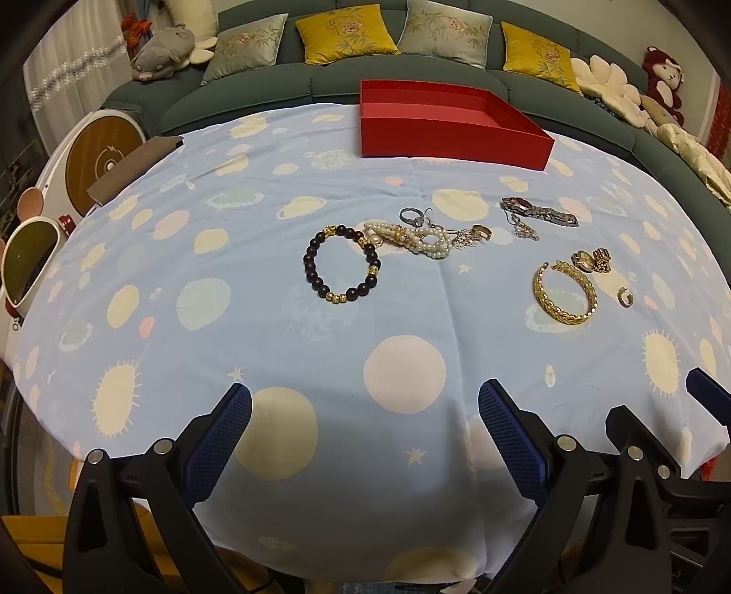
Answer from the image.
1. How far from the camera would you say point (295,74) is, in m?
Around 0.765 meters.
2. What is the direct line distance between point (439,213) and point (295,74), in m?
About 1.003 meters apart.
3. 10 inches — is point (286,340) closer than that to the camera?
Yep.
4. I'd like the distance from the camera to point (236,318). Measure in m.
It's about 0.179 meters away.
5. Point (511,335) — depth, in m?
Depth: 0.166 meters.
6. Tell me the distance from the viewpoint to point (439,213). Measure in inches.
Somewhere near 9.1 inches.
